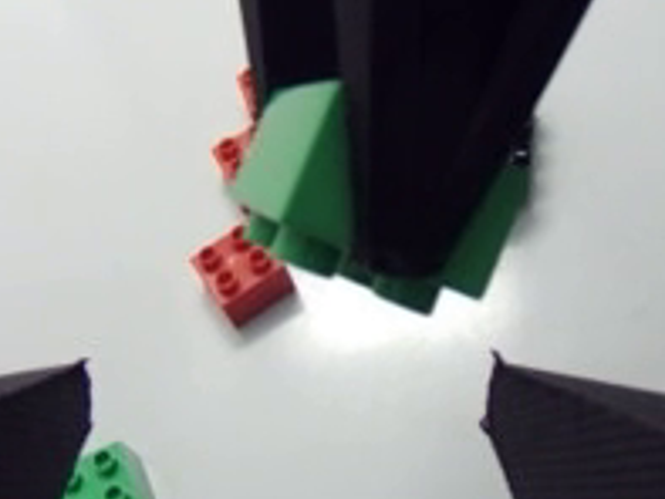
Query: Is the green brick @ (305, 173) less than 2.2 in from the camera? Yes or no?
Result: No.
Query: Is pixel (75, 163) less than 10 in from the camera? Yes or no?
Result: No.
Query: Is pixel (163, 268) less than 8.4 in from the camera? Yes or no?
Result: No.
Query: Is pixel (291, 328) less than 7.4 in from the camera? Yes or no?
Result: No.
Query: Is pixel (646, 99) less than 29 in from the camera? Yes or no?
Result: Yes.
